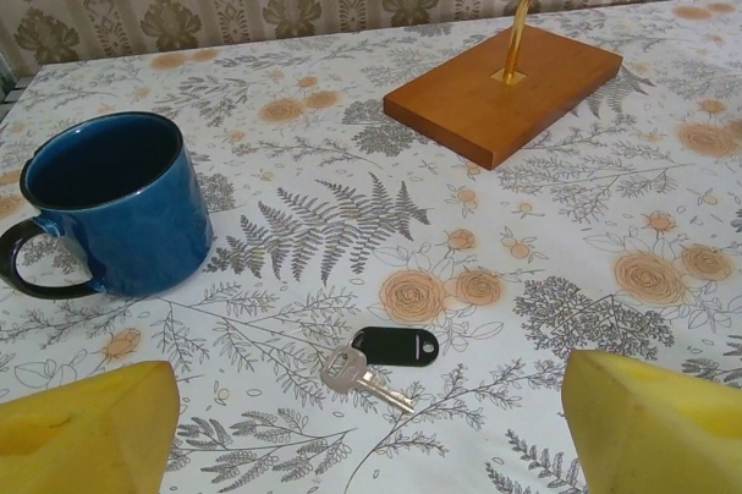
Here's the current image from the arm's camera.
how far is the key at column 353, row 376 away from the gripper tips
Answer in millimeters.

173 millimeters

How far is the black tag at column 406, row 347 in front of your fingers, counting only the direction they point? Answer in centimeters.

13.5 centimeters

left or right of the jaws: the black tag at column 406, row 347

right

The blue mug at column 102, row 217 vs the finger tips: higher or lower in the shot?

higher

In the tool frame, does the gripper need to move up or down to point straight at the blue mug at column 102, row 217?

down

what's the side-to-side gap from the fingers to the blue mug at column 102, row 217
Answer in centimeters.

left by 13.6 centimeters

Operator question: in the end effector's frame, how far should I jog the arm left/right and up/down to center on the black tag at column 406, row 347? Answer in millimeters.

right by 24 millimeters, down by 116 millimeters

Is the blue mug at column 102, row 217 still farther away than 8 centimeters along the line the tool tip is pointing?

yes

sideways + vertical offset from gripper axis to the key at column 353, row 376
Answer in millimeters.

left by 6 millimeters, down by 123 millimeters

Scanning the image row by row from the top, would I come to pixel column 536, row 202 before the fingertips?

yes

